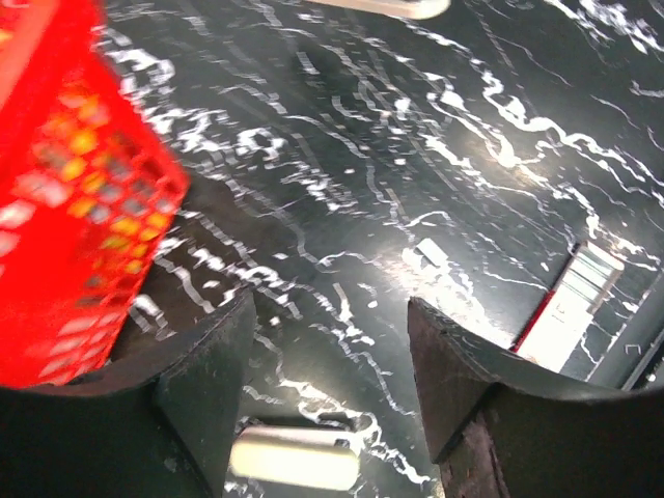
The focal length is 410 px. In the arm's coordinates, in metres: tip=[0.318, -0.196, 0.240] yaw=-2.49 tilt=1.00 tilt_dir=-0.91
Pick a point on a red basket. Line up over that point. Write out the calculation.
Red basket: at (93, 189)
Where the gripper would land: (332, 306)
Error right in the picture ≈ -0.136 m
Error up in the picture ≈ 0.064 m
Picture right, in the arm's axes = (cos(yaw), sin(yaw)) = (cos(-2.49), sin(-2.49)) = (-0.795, -0.606)
Picture up, in the arm's axes = (-sin(yaw), cos(yaw)) = (0.606, -0.795)
Move = error right × picture right + error up × picture up = -0.136 × (-0.795, -0.606) + 0.064 × (0.606, -0.795) = (0.147, 0.032) m
New position = tip + move = (0.318, -0.196) + (0.147, 0.032) = (0.465, -0.164) m
Distance to move = √(0.147² + 0.032²) = 0.150 m
Lined up to begin with (within 0.02 m)? 0.150 ≥ 0.02, so no
